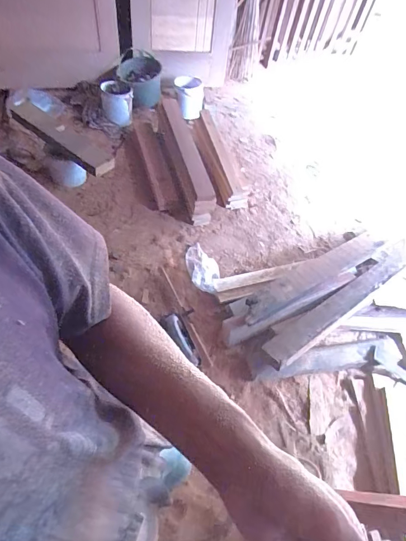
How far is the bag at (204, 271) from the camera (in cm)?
166.5
